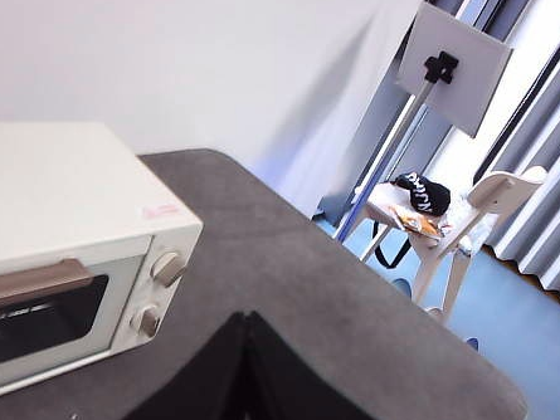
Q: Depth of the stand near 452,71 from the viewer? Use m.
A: 1.31 m.
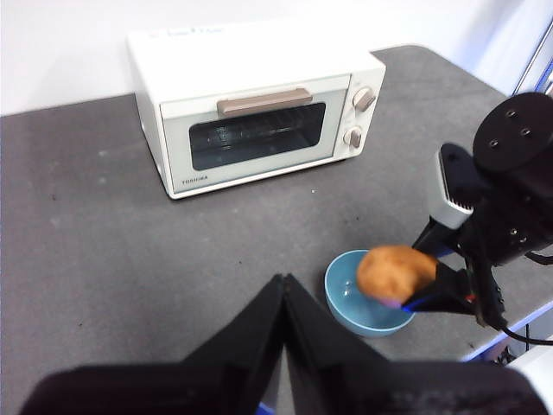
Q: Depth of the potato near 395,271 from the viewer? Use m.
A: 0.42 m.
